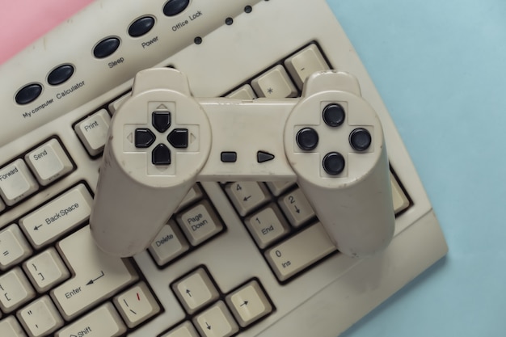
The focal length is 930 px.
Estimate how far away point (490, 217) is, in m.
0.495
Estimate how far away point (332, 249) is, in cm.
45.3
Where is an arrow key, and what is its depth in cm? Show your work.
Location: (196, 290)
Edge pixels: (179, 298), (212, 283)
Size in pixels = sqrt((212 - 179)**2 + (298 - 283)**2) = 36 px
True size ~ 1.8 cm
Depth = focal length * true size / size in pixels = 930 * 1.8 / 36 = 46.5 cm
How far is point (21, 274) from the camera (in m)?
0.452
